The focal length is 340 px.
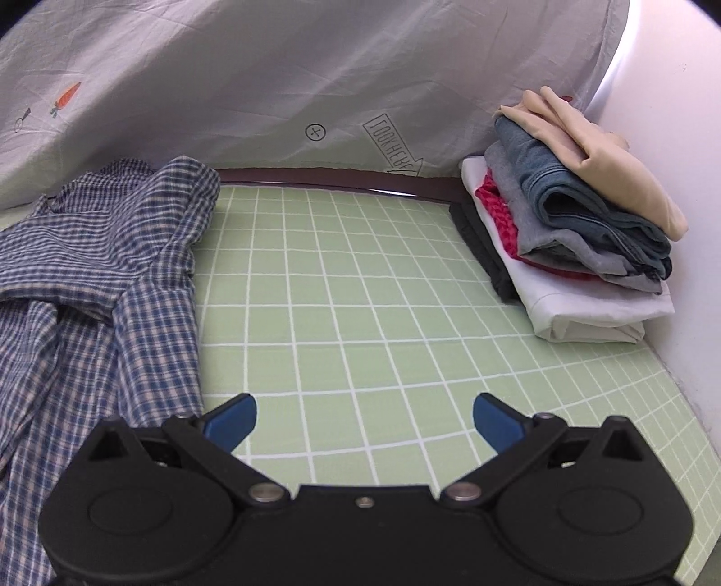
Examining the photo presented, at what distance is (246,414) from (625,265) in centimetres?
40.7

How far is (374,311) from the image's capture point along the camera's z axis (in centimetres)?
31.3

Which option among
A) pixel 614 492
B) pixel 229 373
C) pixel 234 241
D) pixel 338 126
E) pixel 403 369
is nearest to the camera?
pixel 614 492

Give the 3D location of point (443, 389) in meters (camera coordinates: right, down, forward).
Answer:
(0.060, 0.063, 0.259)

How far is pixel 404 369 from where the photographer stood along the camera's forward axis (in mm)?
266

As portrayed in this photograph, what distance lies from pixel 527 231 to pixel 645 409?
0.870 ft

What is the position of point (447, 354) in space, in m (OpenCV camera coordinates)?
(0.071, 0.038, 0.291)

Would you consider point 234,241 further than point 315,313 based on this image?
Yes

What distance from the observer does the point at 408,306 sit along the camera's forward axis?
0.33m

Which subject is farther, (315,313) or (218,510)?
(315,313)

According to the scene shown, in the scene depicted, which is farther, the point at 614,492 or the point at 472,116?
the point at 472,116

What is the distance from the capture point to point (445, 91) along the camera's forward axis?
408mm

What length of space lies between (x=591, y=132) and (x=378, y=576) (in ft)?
1.33

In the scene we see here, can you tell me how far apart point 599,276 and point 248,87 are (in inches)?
20.60

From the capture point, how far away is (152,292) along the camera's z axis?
0.740 ft

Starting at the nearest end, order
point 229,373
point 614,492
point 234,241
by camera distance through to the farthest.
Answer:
point 614,492 < point 229,373 < point 234,241

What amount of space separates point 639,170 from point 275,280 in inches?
15.62

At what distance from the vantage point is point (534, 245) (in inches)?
12.04

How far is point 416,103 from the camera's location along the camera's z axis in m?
0.42

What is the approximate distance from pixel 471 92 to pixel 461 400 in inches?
17.46

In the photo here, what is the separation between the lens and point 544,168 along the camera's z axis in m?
0.29

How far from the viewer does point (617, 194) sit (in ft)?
0.84

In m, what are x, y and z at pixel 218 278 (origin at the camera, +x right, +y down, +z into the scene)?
(-0.144, -0.032, 0.300)
